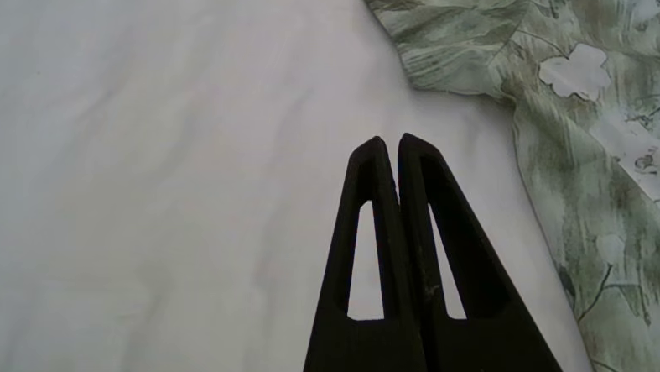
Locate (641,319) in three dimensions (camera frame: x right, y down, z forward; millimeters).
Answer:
(160, 69, 277)

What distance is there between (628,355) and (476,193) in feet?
0.378

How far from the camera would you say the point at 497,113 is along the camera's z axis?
13.80 inches

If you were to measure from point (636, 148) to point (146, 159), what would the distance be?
0.290 metres

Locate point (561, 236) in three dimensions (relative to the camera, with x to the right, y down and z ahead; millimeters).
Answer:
(128, 28, 298)

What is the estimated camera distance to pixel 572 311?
288mm

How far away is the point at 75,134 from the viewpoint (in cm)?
33.5

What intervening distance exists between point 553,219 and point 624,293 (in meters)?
0.052

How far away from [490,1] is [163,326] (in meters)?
0.305

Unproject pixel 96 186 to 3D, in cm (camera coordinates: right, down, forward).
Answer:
(-13.4, 0.0, 31.8)

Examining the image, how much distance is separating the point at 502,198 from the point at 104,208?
0.751 feet

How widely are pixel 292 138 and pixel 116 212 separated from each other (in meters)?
0.110

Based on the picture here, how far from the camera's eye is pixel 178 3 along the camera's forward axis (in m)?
0.395

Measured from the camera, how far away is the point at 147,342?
27.7 cm

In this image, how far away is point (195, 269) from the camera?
0.296m

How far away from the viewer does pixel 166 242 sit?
30.3cm

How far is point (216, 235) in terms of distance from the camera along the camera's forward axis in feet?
1.002

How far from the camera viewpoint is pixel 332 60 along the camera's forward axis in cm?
37.2
